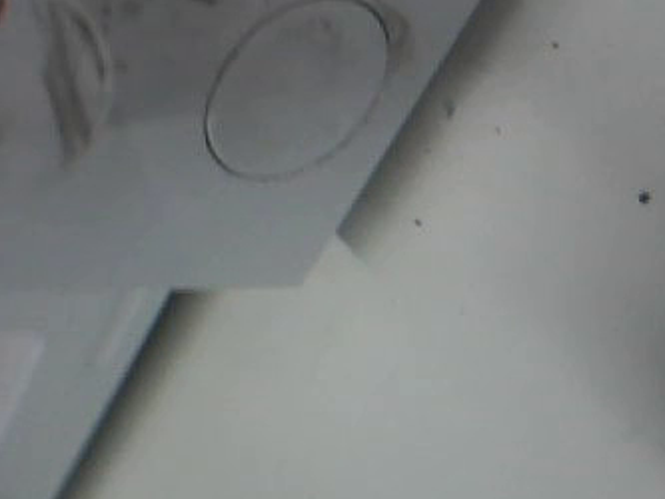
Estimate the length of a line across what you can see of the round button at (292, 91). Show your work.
Real size ≈ 3.5 cm
Edges: (221, 163), (372, 12)
Size in the image = √((372 − 221)² + (163 − 12)²) = 214 px
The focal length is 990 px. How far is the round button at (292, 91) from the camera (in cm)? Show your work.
Depth = focal length × real size / size in the image = 990 × 3.5 / 214 = 16.2 cm
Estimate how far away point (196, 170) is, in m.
0.171
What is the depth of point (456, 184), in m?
0.203
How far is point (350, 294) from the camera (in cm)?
22.6
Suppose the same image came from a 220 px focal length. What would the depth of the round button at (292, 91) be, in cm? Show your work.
Depth = focal length × real size / size in the image = 220 × 3.5 / 214 = 3.6 cm
